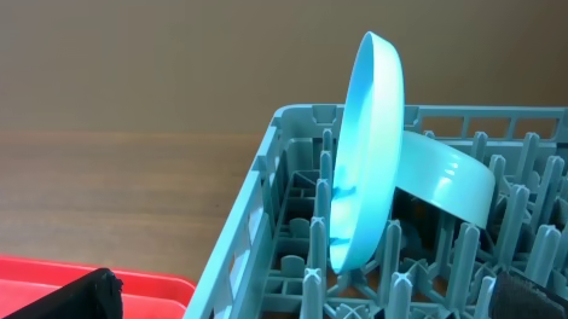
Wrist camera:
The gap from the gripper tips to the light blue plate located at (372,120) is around 5.7 inches.
